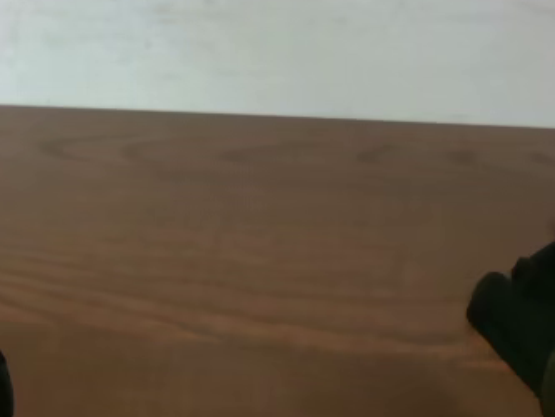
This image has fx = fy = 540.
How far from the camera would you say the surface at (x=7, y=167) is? Around 521 millimetres
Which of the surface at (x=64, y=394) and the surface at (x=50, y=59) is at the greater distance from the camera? The surface at (x=50, y=59)
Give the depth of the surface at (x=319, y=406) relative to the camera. Around 291 millimetres
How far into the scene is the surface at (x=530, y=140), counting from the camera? Around 555 millimetres
